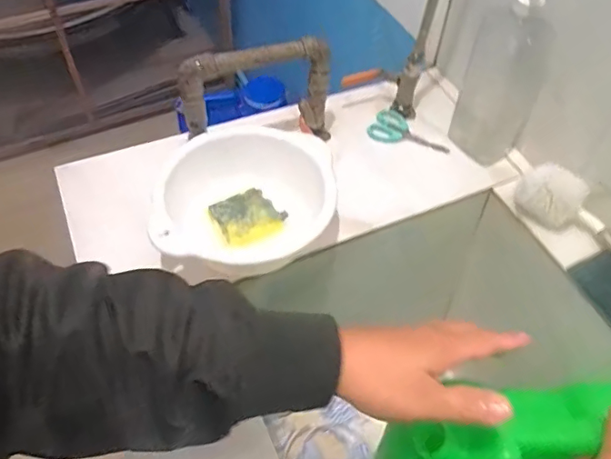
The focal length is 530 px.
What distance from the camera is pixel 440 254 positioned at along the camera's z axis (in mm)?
752

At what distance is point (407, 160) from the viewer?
2.519ft

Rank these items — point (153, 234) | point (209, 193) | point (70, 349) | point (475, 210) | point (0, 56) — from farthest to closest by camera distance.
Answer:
point (0, 56)
point (475, 210)
point (209, 193)
point (153, 234)
point (70, 349)

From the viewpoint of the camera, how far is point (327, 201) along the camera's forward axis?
24.29 inches

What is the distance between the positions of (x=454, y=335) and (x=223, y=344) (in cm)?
17.2

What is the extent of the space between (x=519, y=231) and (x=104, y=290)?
560 millimetres

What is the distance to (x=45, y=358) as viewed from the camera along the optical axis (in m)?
0.30

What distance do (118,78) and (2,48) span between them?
41.4 centimetres

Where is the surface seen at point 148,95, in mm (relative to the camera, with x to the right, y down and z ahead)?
(-595, -511, 2044)

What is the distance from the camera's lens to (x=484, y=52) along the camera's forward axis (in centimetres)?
67.9

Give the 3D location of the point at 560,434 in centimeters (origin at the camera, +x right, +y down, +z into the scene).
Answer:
(20.4, 16.3, 41.6)

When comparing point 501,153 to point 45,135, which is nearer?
point 501,153

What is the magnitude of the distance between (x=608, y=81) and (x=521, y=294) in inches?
11.24

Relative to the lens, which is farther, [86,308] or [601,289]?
[601,289]

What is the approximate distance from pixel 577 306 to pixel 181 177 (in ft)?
1.68

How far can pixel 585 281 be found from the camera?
633mm

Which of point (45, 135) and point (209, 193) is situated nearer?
point (209, 193)

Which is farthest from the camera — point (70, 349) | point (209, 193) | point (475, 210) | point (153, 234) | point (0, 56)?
point (0, 56)

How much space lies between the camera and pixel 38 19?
162.1cm

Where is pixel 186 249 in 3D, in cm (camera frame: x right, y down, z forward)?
(-12.3, 2.0, 55.9)

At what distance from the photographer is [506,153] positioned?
76.7cm

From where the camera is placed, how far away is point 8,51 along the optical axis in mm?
1715

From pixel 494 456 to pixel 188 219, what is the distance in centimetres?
40.4
